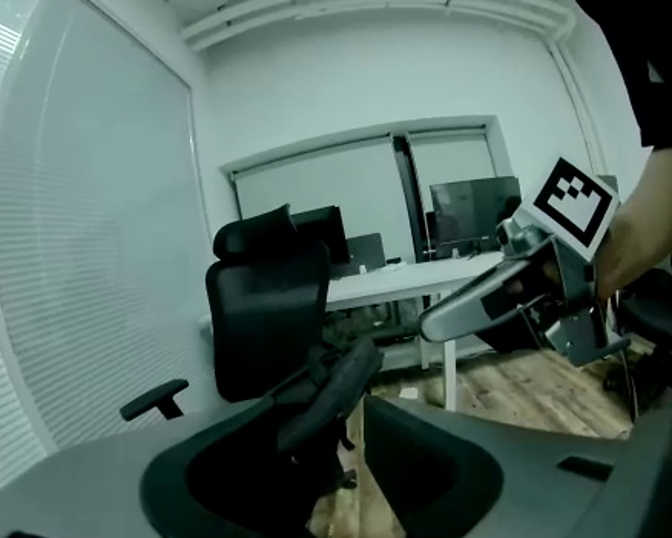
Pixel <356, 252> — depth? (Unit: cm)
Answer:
165.3
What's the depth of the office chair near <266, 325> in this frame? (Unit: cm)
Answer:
77.0
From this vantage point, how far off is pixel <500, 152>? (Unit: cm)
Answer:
168.7
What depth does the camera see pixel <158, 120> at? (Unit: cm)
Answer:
104.9
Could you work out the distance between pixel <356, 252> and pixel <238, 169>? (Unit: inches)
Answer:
49.5
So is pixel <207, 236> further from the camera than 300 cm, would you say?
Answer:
no
